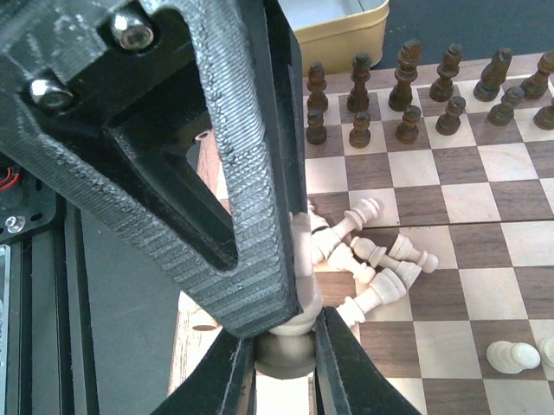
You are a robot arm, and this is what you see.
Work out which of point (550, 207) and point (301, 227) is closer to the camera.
Between point (550, 207) and point (301, 227), the lens is nearest to point (301, 227).
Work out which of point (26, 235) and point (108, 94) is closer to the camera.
Between point (26, 235) and point (108, 94), the lens is nearest to point (108, 94).
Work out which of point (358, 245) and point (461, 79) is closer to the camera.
Between point (358, 245) and point (461, 79), the lens is nearest to point (358, 245).
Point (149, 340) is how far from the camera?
In camera coordinates, point (149, 340) has a depth of 23.5cm.
